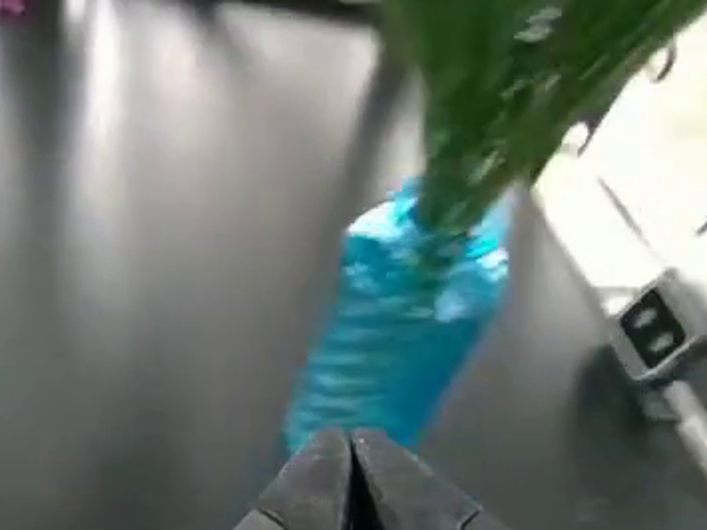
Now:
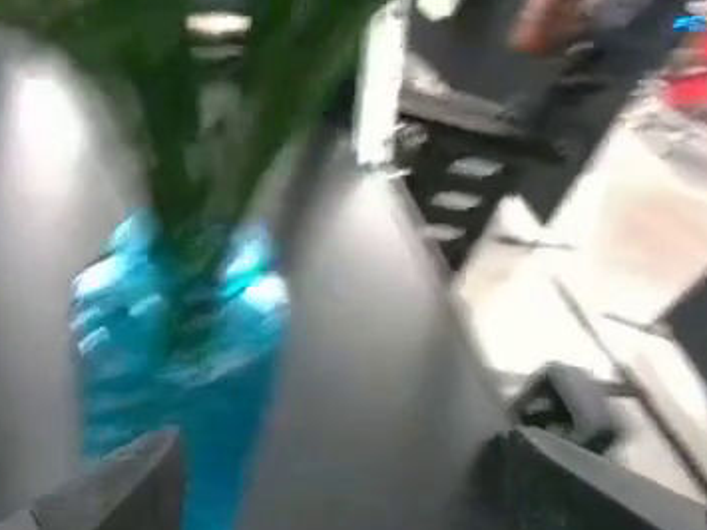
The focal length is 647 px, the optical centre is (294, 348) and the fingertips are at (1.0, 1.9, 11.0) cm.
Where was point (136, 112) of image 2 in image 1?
[443, 136]
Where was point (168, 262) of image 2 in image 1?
[428, 224]
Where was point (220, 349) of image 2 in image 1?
[453, 296]
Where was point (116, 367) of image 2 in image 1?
[370, 307]
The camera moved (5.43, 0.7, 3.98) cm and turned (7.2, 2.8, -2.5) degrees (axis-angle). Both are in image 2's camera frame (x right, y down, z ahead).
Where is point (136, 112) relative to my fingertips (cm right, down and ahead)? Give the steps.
Same point in image 1: (443, 136)
Lens distortion: small
Without the rotation = (443, 136) rotated by (-7.2, -2.8, 2.5) degrees = (413, 230)
Shift in x = 413 - 136 = 277 px
Pixels from centre = 413 - 294 = 119 px
Depth = (focal length × move right - pixels from centre × move ahead) / shift = (647 × 5.43 - 119 × 3.98) / 277 = (3513.21 - 473.62) / 277 = 3039.59 / 277 = 11.0 cm
Right of the camera = (x - centre x) × depth / focal length = (136 - 294) × 11.0 / 647 = -2.7 cm
Down from the camera = (y - centre y) × depth / focal length = (112 - 348) × 11.0 / 647 = -4.0 cm
From the fingertips = (right, down, depth) - fingertips = (-2.7, -4.0, 11.0) - (1.0, 1.9, 11.0) = (-3.7, -5.9, 0.0) cm
Between the fingers? no
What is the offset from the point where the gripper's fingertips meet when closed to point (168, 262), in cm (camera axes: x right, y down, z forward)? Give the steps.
Same point in image 1: (428, 224)
Lens distortion: small
Without the rotation = (428, 224) rotated by (-7.2, -2.8, 2.5) degrees = (397, 313)
Shift in x = 397 - 168 = 229 px
Pixels from centre = 397 - 294 = 103 px
Depth = (focal length × move right - pixels from centre × move ahead) / shift = (647 × 5.43 - 103 × 3.98) / 229 = (3513.21 - 409.94) / 229 = 3103.27 / 229 = 13.6 cm
Right of the camera = (x - centre x) × depth / focal length = (168 - 294) × 13.6 / 647 = -2.6 cm
Down from the camera = (y - centre y) × depth / focal length = (262 - 348) × 13.6 / 647 = -1.8 cm
From the fingertips = (right, down, depth) - fingertips = (-2.6, -1.8, 13.6) - (1.0, 1.9, 11.0) = (-3.6, -3.7, 2.6) cm
Between the fingers? no
